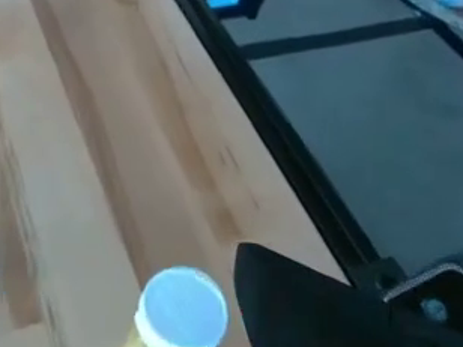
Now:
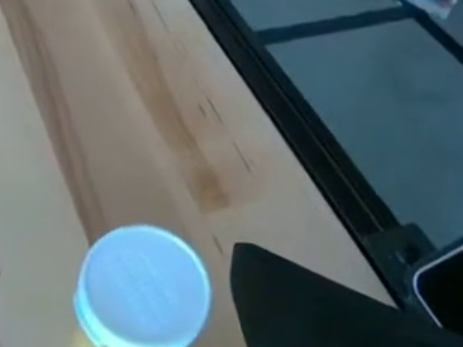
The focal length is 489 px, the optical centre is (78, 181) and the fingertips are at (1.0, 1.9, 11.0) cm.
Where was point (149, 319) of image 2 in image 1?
[186, 332]
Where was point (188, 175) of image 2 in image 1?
[209, 213]
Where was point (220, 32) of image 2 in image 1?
[236, 86]
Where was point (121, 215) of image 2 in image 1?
[158, 249]
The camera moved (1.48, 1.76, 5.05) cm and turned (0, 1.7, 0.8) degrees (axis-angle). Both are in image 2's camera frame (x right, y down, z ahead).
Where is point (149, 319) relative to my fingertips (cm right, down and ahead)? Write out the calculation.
Match in image 1: (186, 332)
Lens distortion: small
With the camera's turn undone = (186, 332) rotated by (0, -1.7, -0.8) degrees = (173, 330)
Parallax in x = 173 - 149 = 24 px
Pixels from centre = 173 - 78 = 95 px
Depth = (focal length * move right - pixels from centre * move ahead) / parallax = (489 * 1.48 - 95 * 5.05) / 24 = (723.72 - 479.75) / 24 = 243.97 / 24 = 10.2 cm
Right of the camera = (x - centre x) * depth / focal length = (149 - 78) * 10.2 / 489 = 1.5 cm
Down from the camera = (y - centre y) * depth / focal length = (319 - 181) * 10.2 / 489 = 2.9 cm
From the fingertips = (right, down, depth) - fingertips = (1.5, 2.9, 10.2) - (1.0, 1.9, 11.0) = (0.5, 1.0, -0.8) cm
Between the fingers? yes
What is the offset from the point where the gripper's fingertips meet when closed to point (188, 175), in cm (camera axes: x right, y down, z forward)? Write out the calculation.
Match in image 1: (209, 213)
Lens distortion: small
With the camera's turn undone = (209, 213) rotated by (0, -1.7, -0.8) degrees = (194, 211)
Parallax in y = 211 - 175 = 36 px
Pixels from centre = 211 - 181 = 30 px
Depth = (focal length * move down - pixels from centre * move ahead) / parallax = (489 * 1.76 - 30 * 5.05) / 36 = (860.64 - 151.5) / 36 = 709.14 / 36 = 19.7 cm
Right of the camera = (x - centre x) * depth / focal length = (188 - 78) * 19.7 / 489 = 4.4 cm
Down from the camera = (y - centre y) * depth / focal length = (175 - 181) * 19.7 / 489 = -0.2 cm
From the fingertips = (right, down, depth) - fingertips = (4.4, -0.2, 19.7) - (1.0, 1.9, 11.0) = (3.4, -2.1, 8.7) cm
Between the fingers? no
